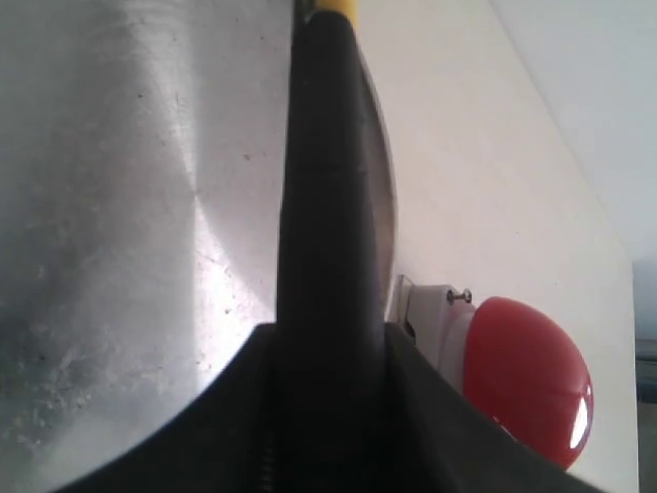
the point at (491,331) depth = 24.2 cm
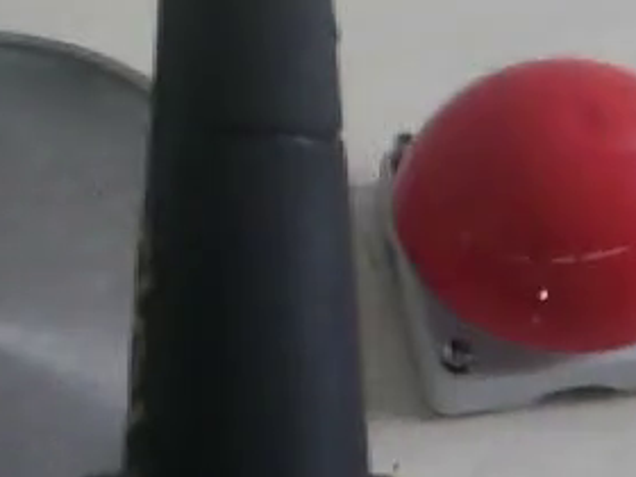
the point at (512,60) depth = 41.3 cm
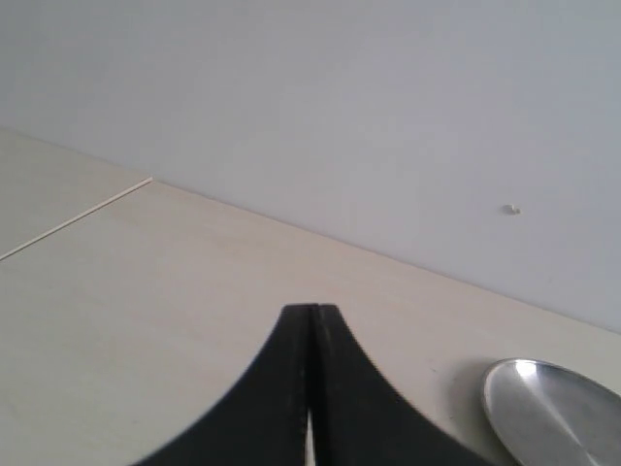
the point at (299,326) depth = 10.1 cm
